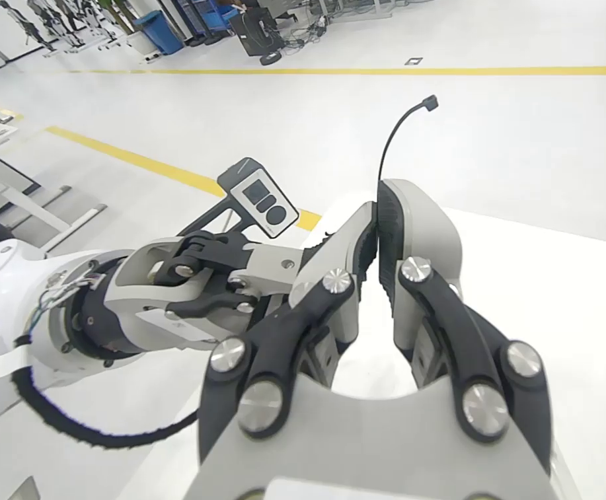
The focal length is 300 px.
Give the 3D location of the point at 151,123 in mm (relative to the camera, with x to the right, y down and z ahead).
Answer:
(-1456, -1291, 3210)

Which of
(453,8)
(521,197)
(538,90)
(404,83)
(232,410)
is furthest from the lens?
(453,8)

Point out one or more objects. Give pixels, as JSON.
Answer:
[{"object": "black zip tie", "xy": [431, 104]}]

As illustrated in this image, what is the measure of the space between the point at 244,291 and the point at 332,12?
443.2cm

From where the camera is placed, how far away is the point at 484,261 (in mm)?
366

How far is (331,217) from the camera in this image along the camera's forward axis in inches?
21.32

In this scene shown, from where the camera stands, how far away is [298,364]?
7.5 centimetres

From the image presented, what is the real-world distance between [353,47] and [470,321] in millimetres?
3288

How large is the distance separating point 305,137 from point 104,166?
189.9 centimetres

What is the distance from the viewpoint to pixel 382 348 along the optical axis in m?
0.376

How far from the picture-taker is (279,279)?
148 millimetres

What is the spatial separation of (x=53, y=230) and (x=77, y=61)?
4.997 metres

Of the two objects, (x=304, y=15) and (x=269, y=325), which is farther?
(x=304, y=15)

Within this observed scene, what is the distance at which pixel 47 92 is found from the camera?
5.172 m

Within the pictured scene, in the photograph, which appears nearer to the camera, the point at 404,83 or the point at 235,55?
the point at 404,83

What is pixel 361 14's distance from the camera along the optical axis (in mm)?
3023

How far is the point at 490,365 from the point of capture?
62 mm

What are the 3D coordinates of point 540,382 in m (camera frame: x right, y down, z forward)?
(0.052, 0.030, 0.060)
